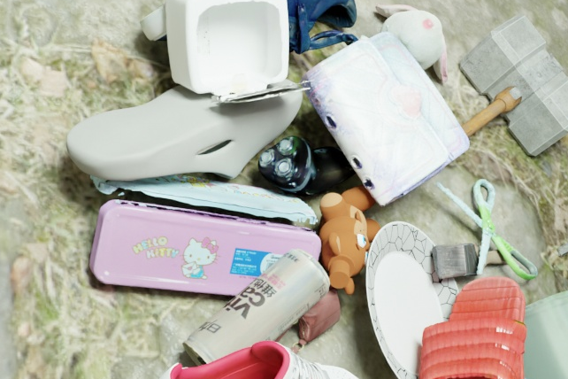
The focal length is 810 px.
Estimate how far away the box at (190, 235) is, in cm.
76.9
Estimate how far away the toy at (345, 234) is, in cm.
81.2
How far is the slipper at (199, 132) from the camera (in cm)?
77.8
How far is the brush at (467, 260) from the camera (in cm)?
92.7
